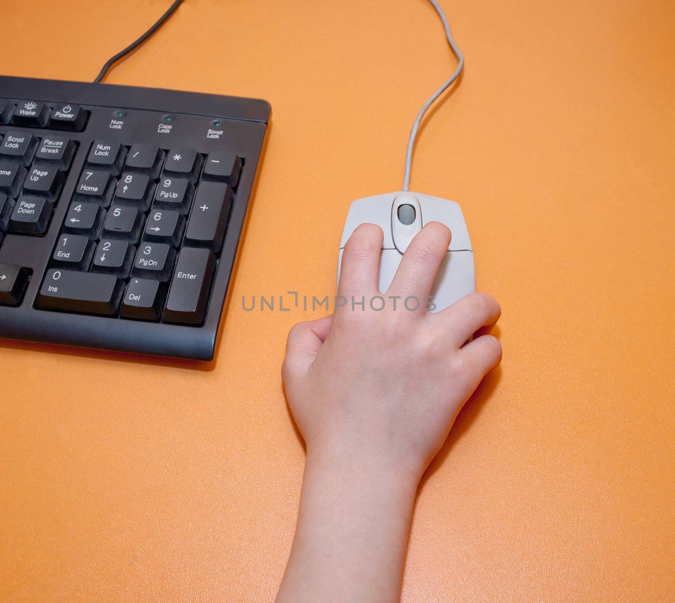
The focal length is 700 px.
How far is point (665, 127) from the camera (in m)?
0.399
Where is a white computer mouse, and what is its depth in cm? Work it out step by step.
Pixel: (402, 231)
Edges: (356, 200), (475, 278)
Apparent size = sqrt((475 - 356)^2 + (278 - 200)^2) = 142 px
Physical size ≈ 7.0 cm
Distance = focal length * physical size / apparent size = 700 * 7.0 / 142 = 34.5 cm
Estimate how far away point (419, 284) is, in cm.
31.5
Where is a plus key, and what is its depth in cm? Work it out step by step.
Pixel: (209, 216)
Edges: (201, 246), (217, 182)
Apparent size = sqrt((217 - 201)^2 + (246 - 182)^2) = 66 px
Physical size ≈ 3.3 cm
Distance = focal length * physical size / apparent size = 700 * 3.3 / 66 = 35.0 cm
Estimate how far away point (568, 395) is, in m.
0.326
